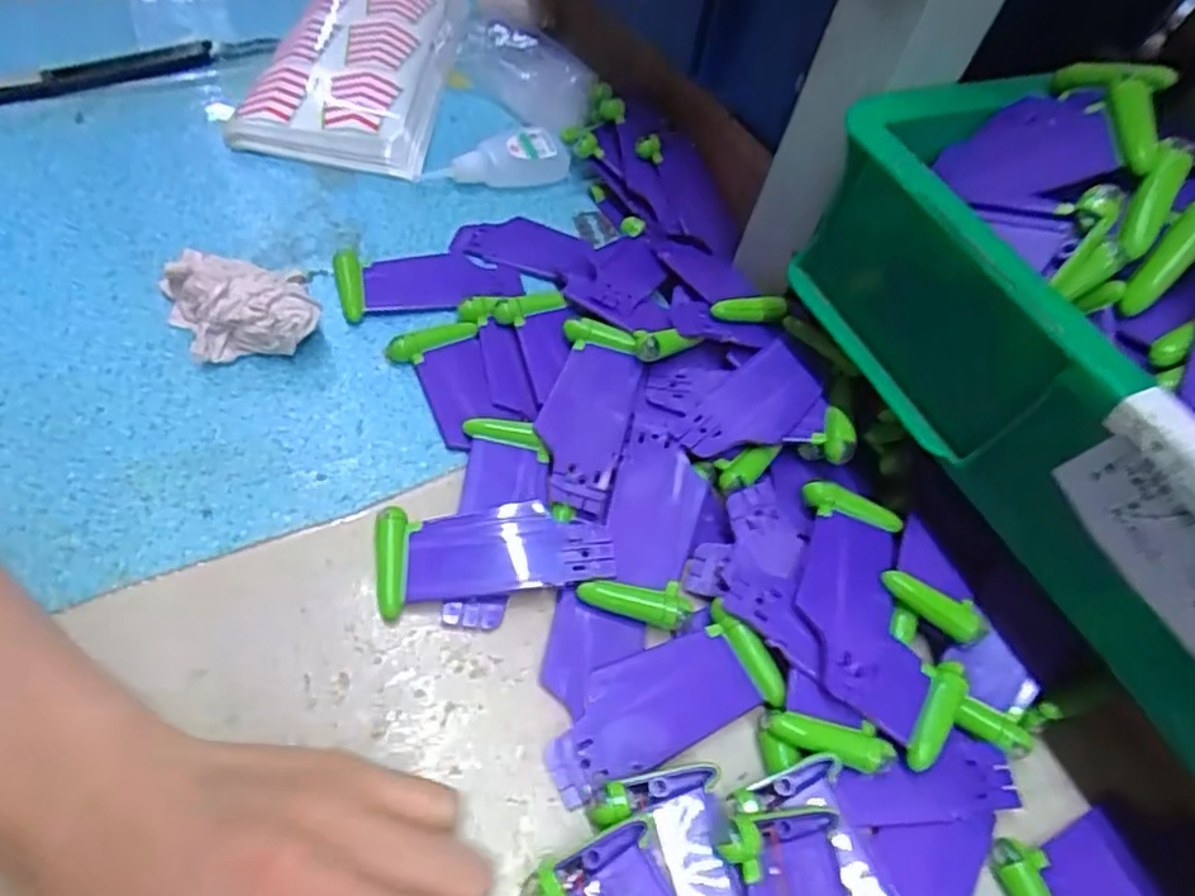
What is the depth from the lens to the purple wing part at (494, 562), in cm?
29.1
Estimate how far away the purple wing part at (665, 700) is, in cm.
26.6
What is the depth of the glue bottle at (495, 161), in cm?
42.4
